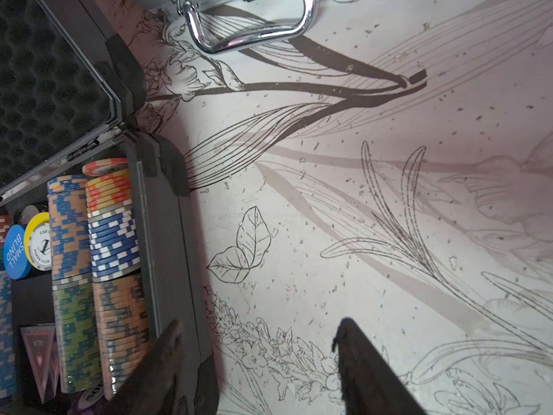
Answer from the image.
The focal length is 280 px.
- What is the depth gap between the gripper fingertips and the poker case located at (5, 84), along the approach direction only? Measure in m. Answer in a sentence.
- Along the tool axis, the poker case located at (5, 84) sits beyond the tool tip by 0.192m.
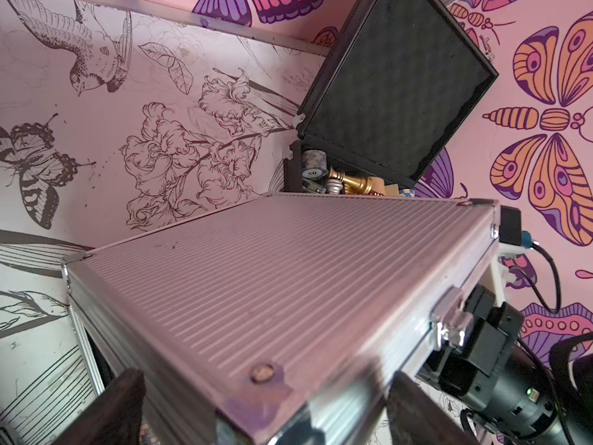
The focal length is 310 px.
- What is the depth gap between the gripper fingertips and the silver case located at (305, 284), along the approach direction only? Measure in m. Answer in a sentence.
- Along the tool axis, the silver case located at (305, 284) sits beyond the tool tip by 0.040m.
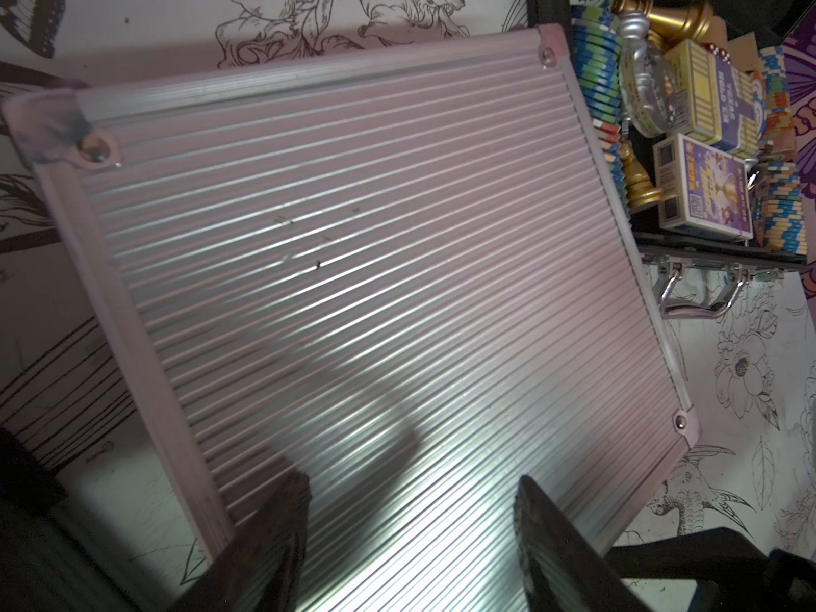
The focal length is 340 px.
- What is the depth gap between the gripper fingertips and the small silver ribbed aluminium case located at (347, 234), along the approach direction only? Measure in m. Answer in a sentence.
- Along the tool axis, the small silver ribbed aluminium case located at (347, 234) sits beyond the tool tip by 0.047m.
